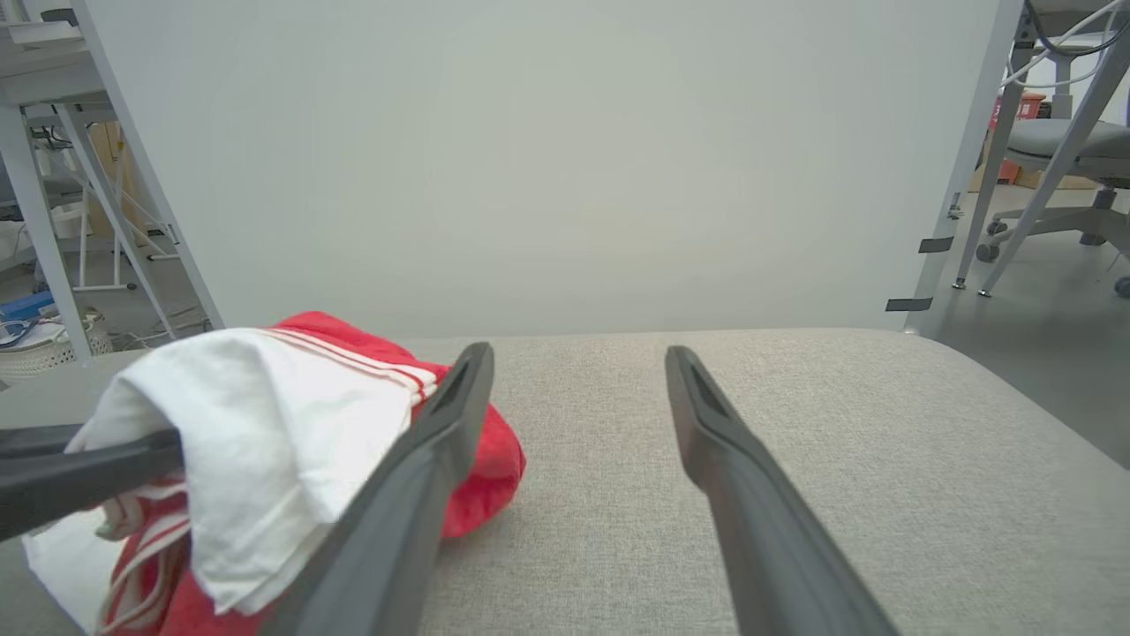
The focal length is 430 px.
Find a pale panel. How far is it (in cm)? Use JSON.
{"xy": [531, 176], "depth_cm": 60.3}
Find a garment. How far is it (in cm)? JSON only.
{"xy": [290, 414], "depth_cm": 15.3}
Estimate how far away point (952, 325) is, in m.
1.203
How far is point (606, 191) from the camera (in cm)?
60.3
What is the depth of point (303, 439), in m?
0.151
